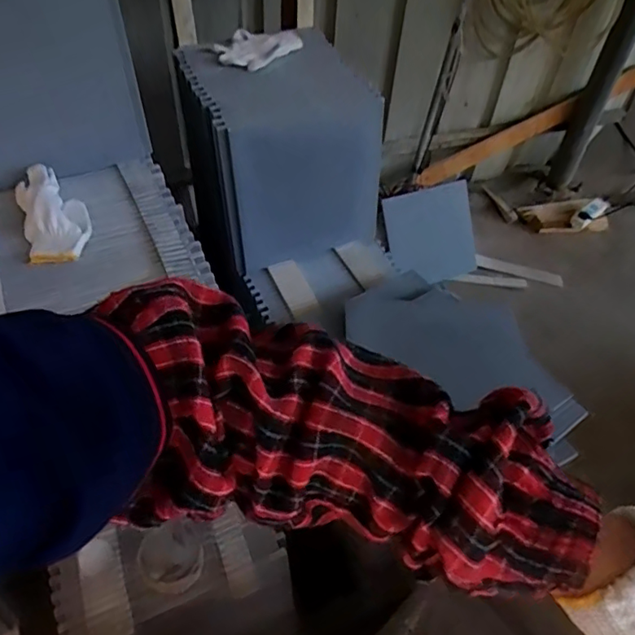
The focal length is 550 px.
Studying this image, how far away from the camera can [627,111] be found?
2090mm

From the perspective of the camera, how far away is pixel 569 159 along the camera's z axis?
2.02 m

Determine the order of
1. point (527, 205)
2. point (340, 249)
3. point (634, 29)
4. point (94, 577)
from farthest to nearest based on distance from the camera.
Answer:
point (527, 205) → point (634, 29) → point (340, 249) → point (94, 577)

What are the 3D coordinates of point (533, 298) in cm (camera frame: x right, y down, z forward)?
(71.1, -6.3, 182.2)

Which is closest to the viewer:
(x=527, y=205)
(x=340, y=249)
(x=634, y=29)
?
(x=340, y=249)

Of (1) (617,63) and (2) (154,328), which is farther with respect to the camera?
(1) (617,63)

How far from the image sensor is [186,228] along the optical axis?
766 mm

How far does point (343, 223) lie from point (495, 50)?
0.93 meters

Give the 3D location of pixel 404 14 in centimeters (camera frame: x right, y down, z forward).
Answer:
(23.5, -82.0, 149.8)

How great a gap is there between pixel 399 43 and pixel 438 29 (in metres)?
0.12

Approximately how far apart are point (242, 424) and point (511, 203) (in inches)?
76.89

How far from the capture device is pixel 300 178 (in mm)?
1028

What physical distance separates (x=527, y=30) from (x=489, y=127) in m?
0.34

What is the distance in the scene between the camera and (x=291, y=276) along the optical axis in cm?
116.2

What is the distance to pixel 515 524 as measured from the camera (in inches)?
8.41

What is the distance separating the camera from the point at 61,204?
73.9cm

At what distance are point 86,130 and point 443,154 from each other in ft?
4.36

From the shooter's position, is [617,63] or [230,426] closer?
[230,426]

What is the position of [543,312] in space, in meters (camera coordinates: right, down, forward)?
(0.753, -0.018, 1.846)

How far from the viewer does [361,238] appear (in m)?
1.19

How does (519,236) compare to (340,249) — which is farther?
(519,236)

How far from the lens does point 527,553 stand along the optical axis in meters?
0.21

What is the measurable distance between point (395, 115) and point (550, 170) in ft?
2.35
